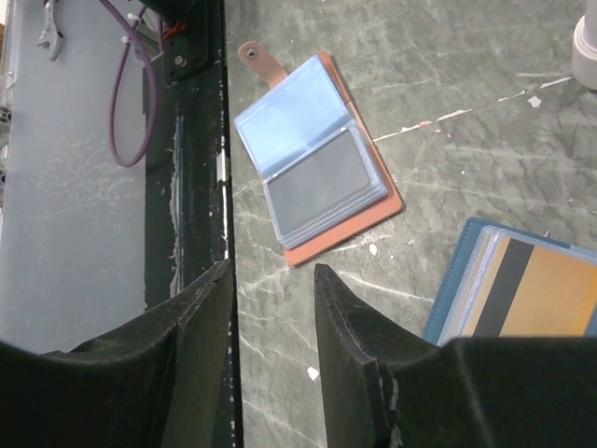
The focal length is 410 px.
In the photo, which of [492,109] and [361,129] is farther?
[361,129]

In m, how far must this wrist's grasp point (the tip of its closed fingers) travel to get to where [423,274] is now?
0.164

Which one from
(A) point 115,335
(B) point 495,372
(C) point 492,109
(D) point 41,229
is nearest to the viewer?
(B) point 495,372

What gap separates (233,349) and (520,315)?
0.755ft

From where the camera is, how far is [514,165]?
0.857ft

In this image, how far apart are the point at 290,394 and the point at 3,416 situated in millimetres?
310

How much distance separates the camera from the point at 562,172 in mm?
247

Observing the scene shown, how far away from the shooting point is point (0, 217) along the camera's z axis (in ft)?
2.172

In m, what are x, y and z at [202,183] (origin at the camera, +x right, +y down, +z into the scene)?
(-0.098, -0.042, 0.412)

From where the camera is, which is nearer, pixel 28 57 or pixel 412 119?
pixel 412 119

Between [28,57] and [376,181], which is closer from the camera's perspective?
[376,181]

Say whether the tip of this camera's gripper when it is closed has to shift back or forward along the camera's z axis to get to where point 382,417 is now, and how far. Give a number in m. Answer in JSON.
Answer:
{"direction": "back", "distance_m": 0.095}

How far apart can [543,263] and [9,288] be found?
69.5 cm

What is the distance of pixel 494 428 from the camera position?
0.029m

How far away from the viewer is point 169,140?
1.463 feet

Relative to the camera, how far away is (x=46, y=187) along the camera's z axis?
1.936 feet

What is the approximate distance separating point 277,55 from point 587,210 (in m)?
0.285

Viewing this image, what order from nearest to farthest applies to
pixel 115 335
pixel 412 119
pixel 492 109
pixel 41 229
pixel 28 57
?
pixel 115 335 < pixel 492 109 < pixel 412 119 < pixel 41 229 < pixel 28 57

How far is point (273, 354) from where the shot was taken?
0.335 meters

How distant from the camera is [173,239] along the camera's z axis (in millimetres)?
415

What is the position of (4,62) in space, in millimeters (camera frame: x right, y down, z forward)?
(-581, -319, 770)

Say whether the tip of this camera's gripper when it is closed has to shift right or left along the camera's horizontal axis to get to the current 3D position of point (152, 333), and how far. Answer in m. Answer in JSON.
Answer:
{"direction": "left", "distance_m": 0.019}

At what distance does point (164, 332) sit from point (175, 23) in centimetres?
47.1

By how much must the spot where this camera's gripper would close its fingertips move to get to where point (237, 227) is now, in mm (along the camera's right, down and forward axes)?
(-47, -15, 229)

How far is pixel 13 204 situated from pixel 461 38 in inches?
27.09

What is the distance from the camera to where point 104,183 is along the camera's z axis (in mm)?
504

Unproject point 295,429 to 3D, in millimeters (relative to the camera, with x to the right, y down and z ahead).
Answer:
(-3, 159, 313)
